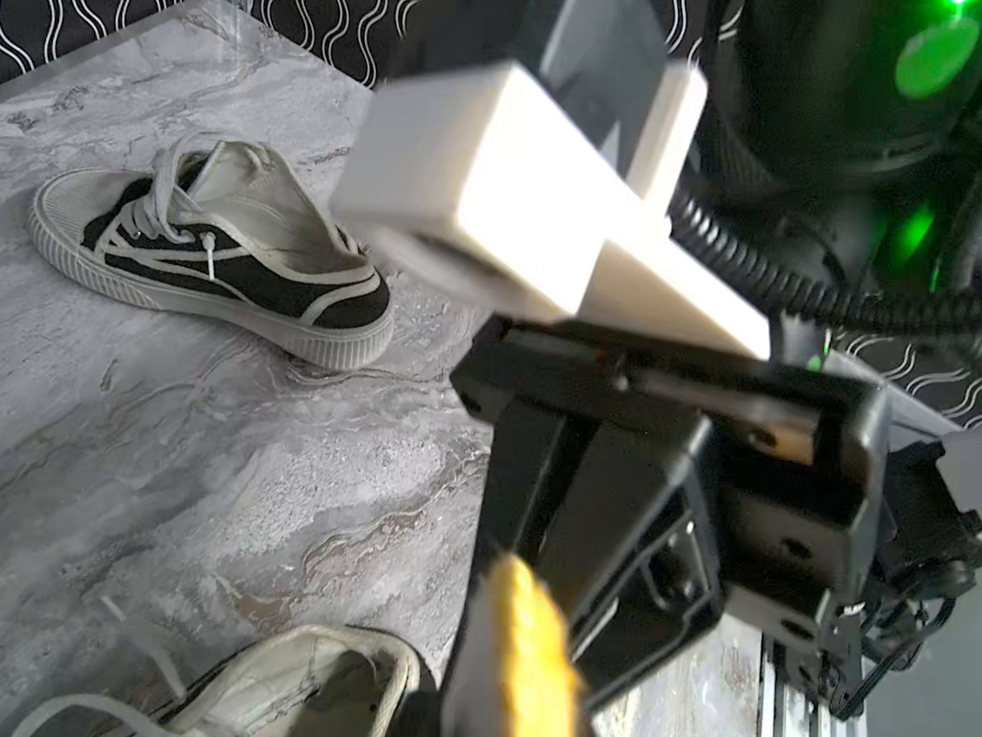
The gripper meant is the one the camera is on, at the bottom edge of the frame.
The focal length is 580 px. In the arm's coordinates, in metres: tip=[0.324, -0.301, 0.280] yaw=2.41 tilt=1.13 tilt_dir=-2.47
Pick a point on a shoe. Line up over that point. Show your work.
Shoe: pixel (212, 238)
Where the gripper would land: (498, 727)
Error right in the image ≈ -0.117 m
Error up in the image ≈ 0.258 m
Image right, in the arm's axes = (cos(yaw), sin(yaw)) = (cos(2.41), sin(2.41)) = (-0.744, 0.668)
Image up, in the arm's axes = (-sin(yaw), cos(yaw)) = (-0.668, -0.744)
Move = error right * image right + error up * image up = -0.117 * (-0.744, 0.668) + 0.258 * (-0.668, -0.744) = (-0.085, -0.270) m
Goal = tip + move = (0.324, -0.301) + (-0.085, -0.270) = (0.239, -0.571) m
Length of the move = sqrt((-0.085)^2 + (-0.270)^2) = 0.283 m
Already lined up (within 0.02 m)? 0.283 >= 0.02, so no
